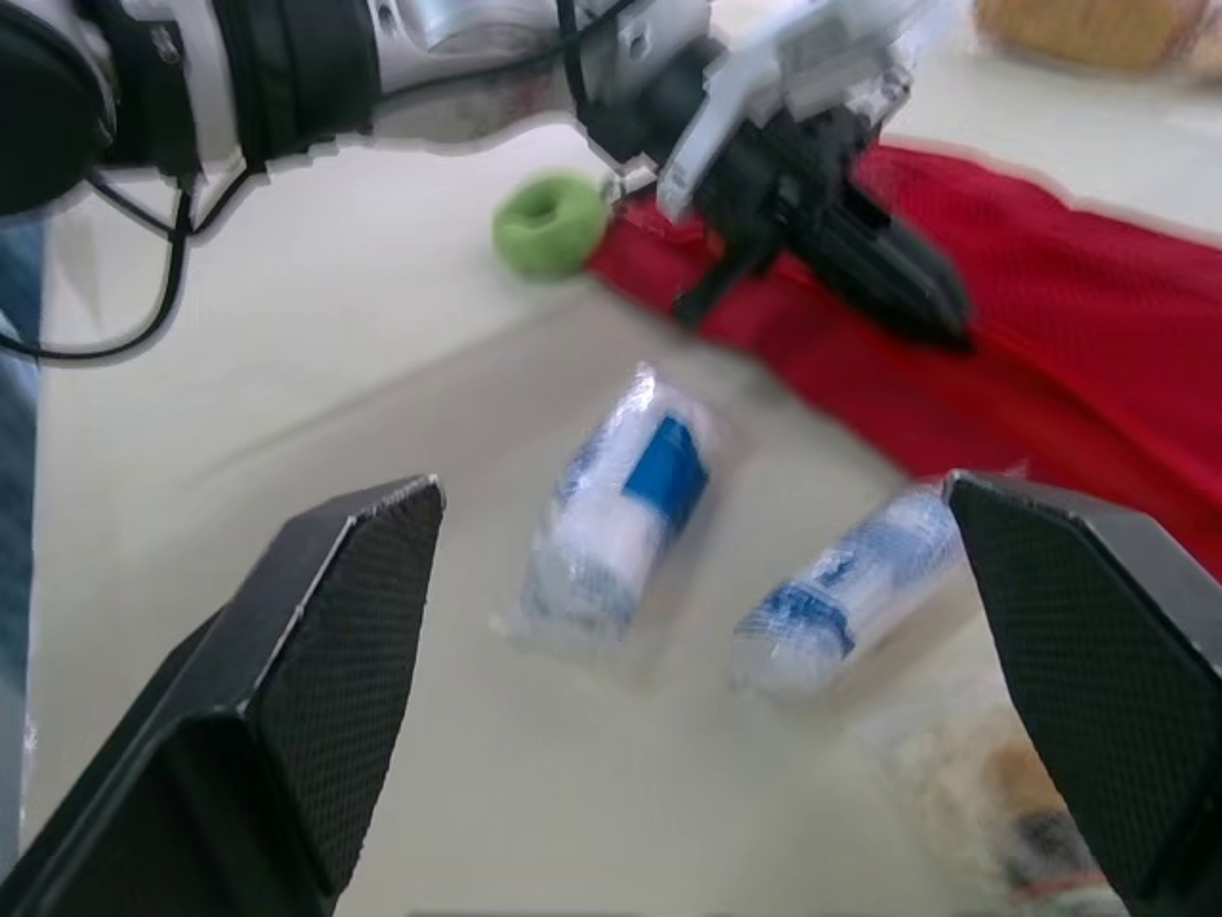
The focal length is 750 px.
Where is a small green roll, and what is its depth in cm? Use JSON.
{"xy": [548, 218], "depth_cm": 35.9}
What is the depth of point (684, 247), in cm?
33.8
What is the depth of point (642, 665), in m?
0.201
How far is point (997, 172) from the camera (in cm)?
33.1
